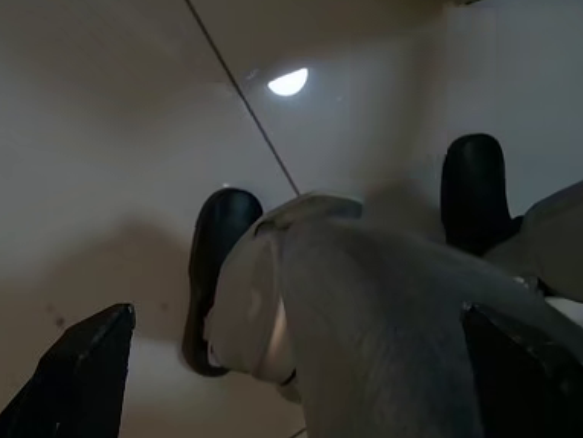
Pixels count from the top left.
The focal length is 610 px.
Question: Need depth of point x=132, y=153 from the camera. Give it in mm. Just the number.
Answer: 581

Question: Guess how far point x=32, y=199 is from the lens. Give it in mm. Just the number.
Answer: 565

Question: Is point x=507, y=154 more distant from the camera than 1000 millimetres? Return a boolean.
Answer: false

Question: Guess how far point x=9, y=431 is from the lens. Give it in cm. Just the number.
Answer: 7.3

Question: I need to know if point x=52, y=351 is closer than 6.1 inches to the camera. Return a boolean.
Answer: true

